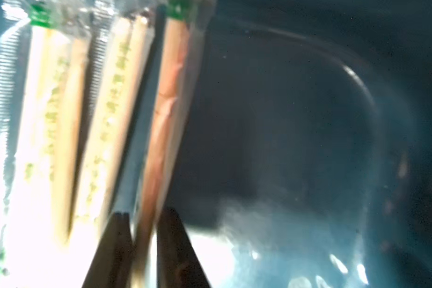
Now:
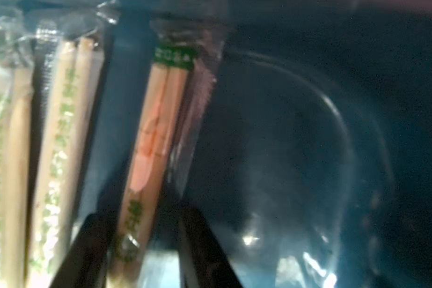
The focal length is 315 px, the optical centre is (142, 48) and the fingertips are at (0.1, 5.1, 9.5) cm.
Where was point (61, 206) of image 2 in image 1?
[107, 169]
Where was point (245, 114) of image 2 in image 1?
[279, 89]
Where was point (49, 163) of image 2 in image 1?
[100, 127]
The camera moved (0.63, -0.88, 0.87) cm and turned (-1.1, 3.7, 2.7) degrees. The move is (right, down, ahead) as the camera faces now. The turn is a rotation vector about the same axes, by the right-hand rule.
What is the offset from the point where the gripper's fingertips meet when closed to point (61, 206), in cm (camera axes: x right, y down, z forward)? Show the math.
Same point in image 1: (107, 169)
Lens distortion: small
Without the rotation = (107, 169) rotated by (1.1, -3.7, -2.7) degrees = (92, 165)
Parallax in y = 165 - 206 = -41 px
Pixels from centre = 165 - 48 = 117 px
Depth = (focal length · move down - pixels from centre · move ahead) / parallax = (315 · (-0.88) - 117 · 0.87) / (-41) = (-277.2 - 101.79) / (-41) = -378.99 / (-41) = 9.2 cm
Right of the camera ≈ -2.4 cm
Down from the camera ≈ 4.3 cm
From the fingertips = (right, down, depth) - fingertips = (-2.4, 4.3, 9.2) - (0.1, 5.1, 9.5) = (-2.5, -0.8, -0.3) cm
Between the fingers? maybe
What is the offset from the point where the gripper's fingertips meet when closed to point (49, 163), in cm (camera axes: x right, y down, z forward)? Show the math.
Same point in image 1: (100, 127)
Lens distortion: small
Without the rotation = (100, 127) rotated by (1.1, -3.7, -2.7) degrees = (83, 124)
Parallax in y = 124 - 163 = -39 px
Pixels from centre = 124 - 48 = 76 px
Depth = (focal length · move down - pixels from centre · move ahead) / parallax = (315 · (-0.88) - 76 · 0.87) / (-39) = (-277.2 - 66.12) / (-39) = -343.32 / (-39) = 8.8 cm
Right of the camera ≈ -2.6 cm
Down from the camera ≈ 3.0 cm
From the fingertips = (right, down, depth) - fingertips = (-2.6, 3.0, 8.8) - (0.1, 5.1, 9.5) = (-2.7, -2.1, -0.7) cm
Between the fingers? no
